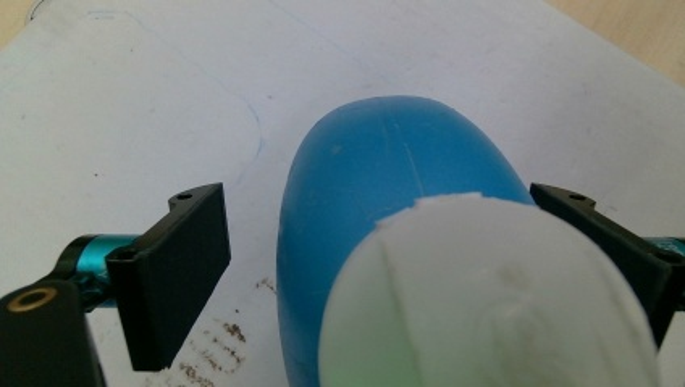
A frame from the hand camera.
[request] I'd like the distance from the camera to the spot at pixel 99,31. [inches]
[reply] 10.1
[request] Does the spot at pixel 273,212 sit beyond the 7 in mark from the camera?
[reply] Yep
[request] Which is the more distant of the spot at pixel 131,337 and the spot at pixel 97,165?
[reply] spot at pixel 97,165
[request] Estimate how far from the lens the spot at pixel 97,100 is. [inches]
[reply] 9.7
[request] Say the depth of the spot at pixel 63,231. [inches]
[reply] 9.0
[request] How far into the scene is the spot at pixel 267,231, counting from the camera (inches)?
[reply] 8.9
